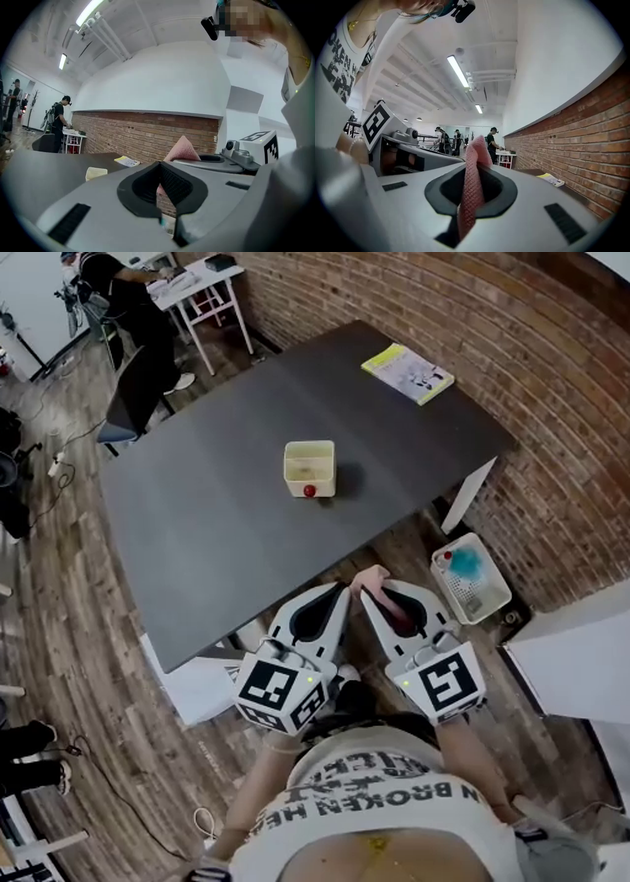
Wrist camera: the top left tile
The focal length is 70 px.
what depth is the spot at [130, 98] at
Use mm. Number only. 1012
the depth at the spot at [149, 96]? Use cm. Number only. 90.3
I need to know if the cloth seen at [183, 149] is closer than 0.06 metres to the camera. no
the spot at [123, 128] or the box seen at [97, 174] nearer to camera box seen at [97, 174]
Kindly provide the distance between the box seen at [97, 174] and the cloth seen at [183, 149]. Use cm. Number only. 56.9
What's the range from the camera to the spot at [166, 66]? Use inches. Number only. 37.0
